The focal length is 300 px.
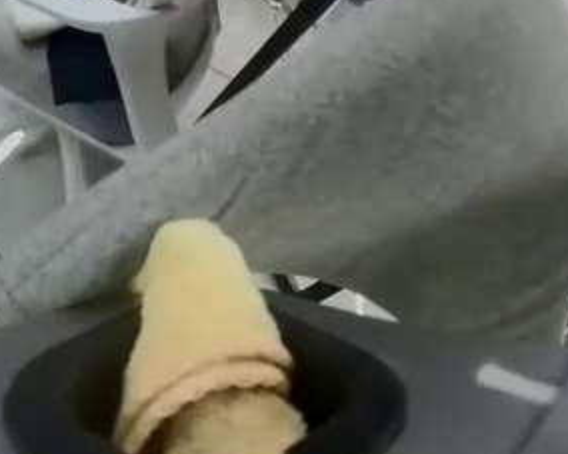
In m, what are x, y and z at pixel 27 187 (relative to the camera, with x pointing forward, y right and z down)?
(0.549, -0.607, -0.063)

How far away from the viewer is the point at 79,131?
0.34 meters

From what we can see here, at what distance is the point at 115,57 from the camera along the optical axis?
0.787 ft

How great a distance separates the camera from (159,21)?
23.6 centimetres

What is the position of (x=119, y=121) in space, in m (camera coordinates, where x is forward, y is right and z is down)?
(0.349, -0.222, -0.140)

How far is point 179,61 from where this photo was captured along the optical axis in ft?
1.31

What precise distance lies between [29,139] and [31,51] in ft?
1.57

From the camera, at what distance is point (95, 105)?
1.057ft

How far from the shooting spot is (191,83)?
419 millimetres

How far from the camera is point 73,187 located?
0.54 m

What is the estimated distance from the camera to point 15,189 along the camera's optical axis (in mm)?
528

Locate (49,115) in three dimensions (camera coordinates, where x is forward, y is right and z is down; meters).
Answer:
(0.315, -0.326, -0.146)

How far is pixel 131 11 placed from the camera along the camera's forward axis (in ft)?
0.66
